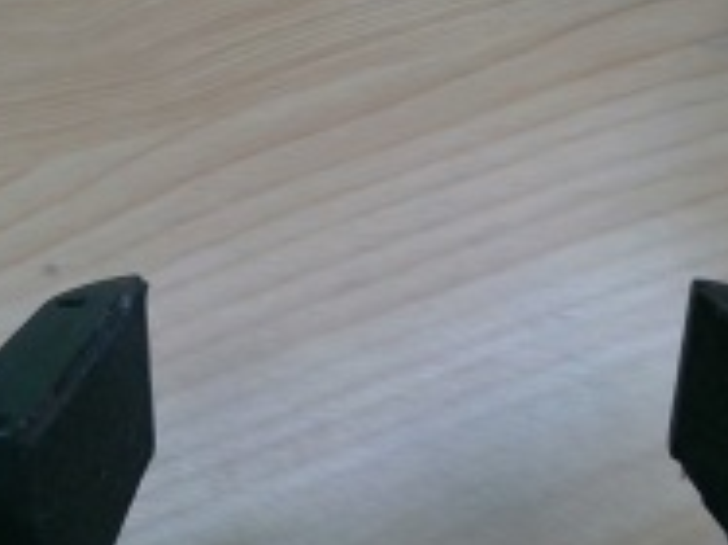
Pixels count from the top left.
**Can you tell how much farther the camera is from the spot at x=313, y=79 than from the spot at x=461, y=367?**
3.8 cm

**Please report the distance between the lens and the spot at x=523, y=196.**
15.7 cm

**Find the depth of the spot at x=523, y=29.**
18.5 cm

